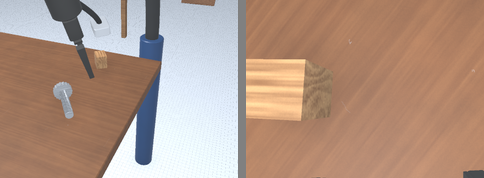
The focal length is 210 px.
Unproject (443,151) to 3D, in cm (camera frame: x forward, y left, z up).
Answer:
(13.6, -5.1, -4.0)

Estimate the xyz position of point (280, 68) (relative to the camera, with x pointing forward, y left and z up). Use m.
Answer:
(0.120, 0.046, 0.011)

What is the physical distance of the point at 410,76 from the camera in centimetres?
14.4

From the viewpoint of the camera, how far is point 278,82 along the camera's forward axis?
0.119 metres

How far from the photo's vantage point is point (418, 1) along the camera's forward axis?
14.7 centimetres

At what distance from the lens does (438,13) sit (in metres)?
0.144

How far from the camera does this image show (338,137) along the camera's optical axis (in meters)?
0.152

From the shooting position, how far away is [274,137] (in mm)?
162

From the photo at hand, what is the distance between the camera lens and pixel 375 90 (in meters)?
0.149

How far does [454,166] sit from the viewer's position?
134 millimetres

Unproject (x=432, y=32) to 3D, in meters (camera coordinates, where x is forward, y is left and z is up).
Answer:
(0.143, -0.047, 0.039)

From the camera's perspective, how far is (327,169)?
15.2cm
